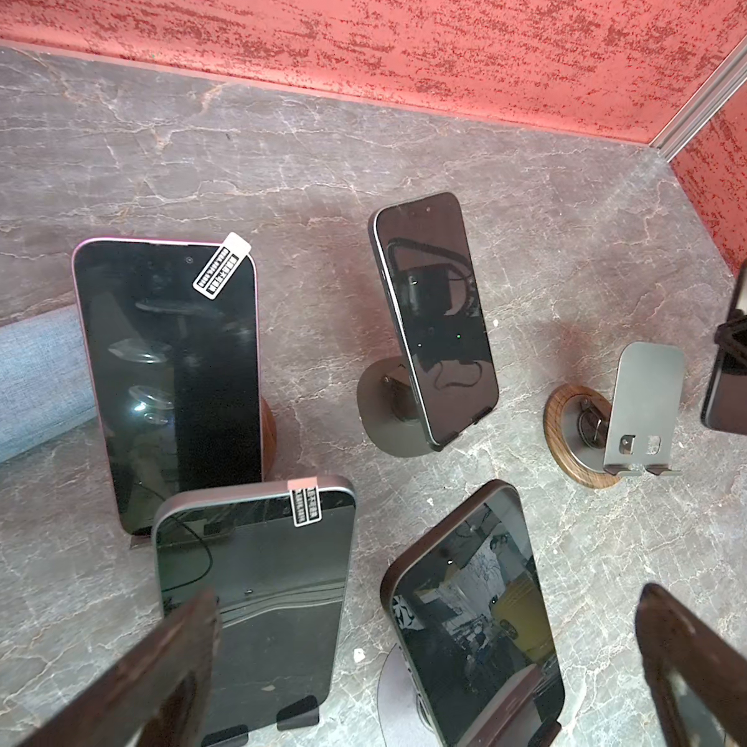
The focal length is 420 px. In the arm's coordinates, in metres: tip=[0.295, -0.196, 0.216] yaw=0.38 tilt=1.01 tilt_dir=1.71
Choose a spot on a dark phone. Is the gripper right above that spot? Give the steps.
Dark phone: pixel (459, 592)
Where the gripper would land: (333, 615)
Error right in the picture ≈ 0.042 m
Error up in the picture ≈ 0.008 m
Picture right, in the arm's axes = (cos(yaw), sin(yaw)) = (cos(0.38), sin(0.38)) = (0.929, 0.371)
Picture up, in the arm's axes = (-sin(yaw), cos(yaw)) = (-0.371, 0.929)
Move = error right × picture right + error up × picture up = 0.042 × (0.929, 0.371) + 0.008 × (-0.371, 0.929) = (0.036, 0.023) m
Goal = tip + move = (0.295, -0.196) + (0.036, 0.023) = (0.331, -0.173) m
Distance to move = √(0.036² + 0.023²) = 0.043 m
Lined up (within 0.02 m)? 0.043 ≥ 0.02, so no
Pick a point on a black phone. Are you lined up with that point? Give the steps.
Black phone: pixel (418, 231)
Where the gripper would land: (333, 615)
Error right in the picture ≈ 0.025 m
Error up in the picture ≈ 0.191 m
Picture right, in the arm's axes = (cos(yaw), sin(yaw)) = (cos(0.38), sin(0.38)) = (0.929, 0.371)
Picture up, in the arm's axes = (-sin(yaw), cos(yaw)) = (-0.371, 0.929)
Move = error right × picture right + error up × picture up = 0.025 × (0.929, 0.371) + 0.191 × (-0.371, 0.929) = (-0.048, 0.187) m
Goal = tip + move = (0.295, -0.196) + (-0.048, 0.187) = (0.247, -0.009) m
Distance to move = √((-0.048)² + 0.187²) = 0.193 m
Lined up (within 0.02 m)? 0.193 ≥ 0.02, so no
